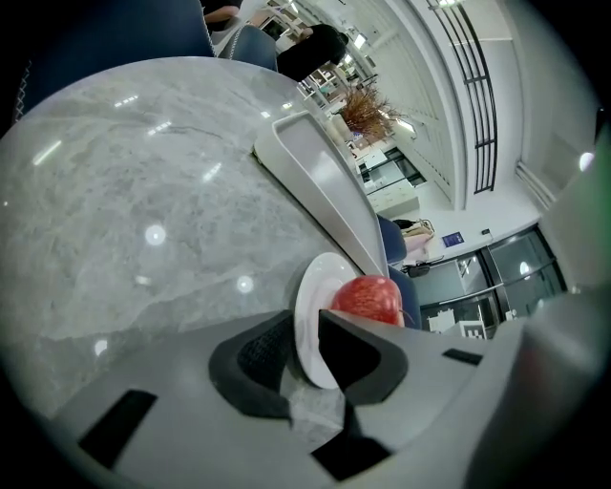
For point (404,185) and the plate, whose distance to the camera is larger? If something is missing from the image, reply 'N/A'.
point (404,185)
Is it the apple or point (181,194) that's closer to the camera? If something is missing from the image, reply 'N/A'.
point (181,194)
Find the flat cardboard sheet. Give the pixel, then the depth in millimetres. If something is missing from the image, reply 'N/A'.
N/A
